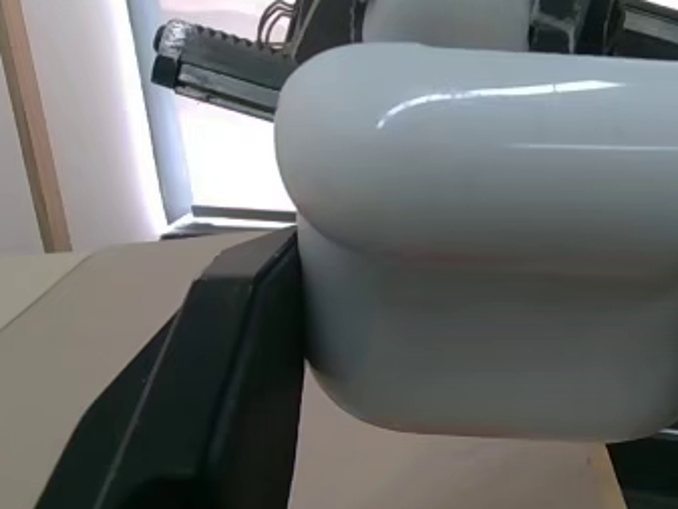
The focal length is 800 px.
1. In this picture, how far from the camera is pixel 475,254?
Close to 3 in.
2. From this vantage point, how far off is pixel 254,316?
It's about 3 in away.
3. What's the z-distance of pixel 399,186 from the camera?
The depth is 3 in.
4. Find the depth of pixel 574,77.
The depth is 3 in.
